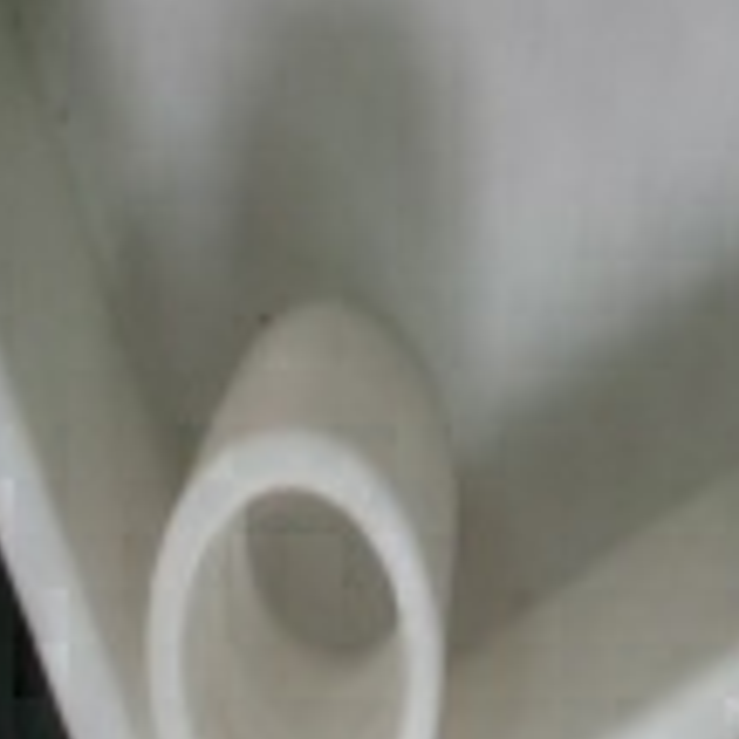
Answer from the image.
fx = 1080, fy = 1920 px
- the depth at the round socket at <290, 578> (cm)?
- The distance from the camera to the round socket at <290, 578> is 14.9 centimetres.
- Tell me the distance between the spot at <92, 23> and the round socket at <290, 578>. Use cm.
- As the crow flies, the spot at <92, 23> to the round socket at <290, 578> is 4.7 centimetres.
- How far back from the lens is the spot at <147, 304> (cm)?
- The camera is separated from the spot at <147, 304> by 14.5 centimetres.
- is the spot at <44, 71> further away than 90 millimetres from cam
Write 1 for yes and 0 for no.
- 1
